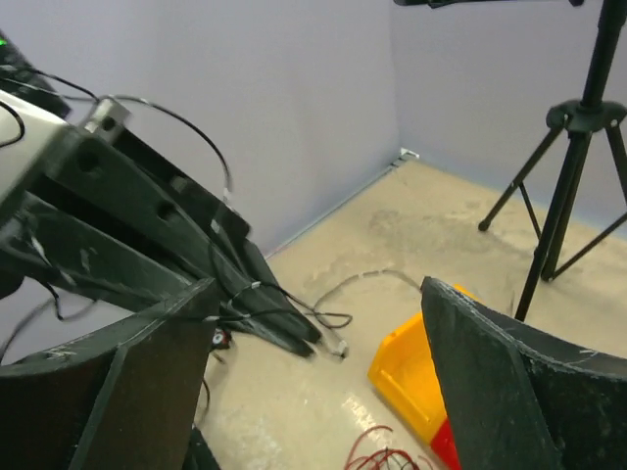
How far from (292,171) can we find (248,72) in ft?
0.728

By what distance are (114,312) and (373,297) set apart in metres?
0.472

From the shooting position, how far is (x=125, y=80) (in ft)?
1.810

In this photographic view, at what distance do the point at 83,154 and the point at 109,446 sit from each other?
108 mm

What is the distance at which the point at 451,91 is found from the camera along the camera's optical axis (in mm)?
790

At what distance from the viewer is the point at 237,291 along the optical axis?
156mm

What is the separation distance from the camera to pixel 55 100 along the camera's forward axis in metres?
0.200

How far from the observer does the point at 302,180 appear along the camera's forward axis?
846mm

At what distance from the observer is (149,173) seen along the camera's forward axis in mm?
179

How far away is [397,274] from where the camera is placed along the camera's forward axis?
69.8cm

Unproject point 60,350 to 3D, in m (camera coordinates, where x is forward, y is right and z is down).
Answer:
(0.080, -0.055, 0.023)

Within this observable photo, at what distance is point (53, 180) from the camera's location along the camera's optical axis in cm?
14.0

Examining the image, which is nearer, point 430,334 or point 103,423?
point 103,423

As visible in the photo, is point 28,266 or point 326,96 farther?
point 326,96

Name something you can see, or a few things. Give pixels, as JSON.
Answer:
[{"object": "thin black cable", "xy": [287, 294]}]

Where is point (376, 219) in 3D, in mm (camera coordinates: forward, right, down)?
(817, 117, -45)

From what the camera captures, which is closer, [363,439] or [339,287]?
[363,439]

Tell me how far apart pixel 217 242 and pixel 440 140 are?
0.809 meters
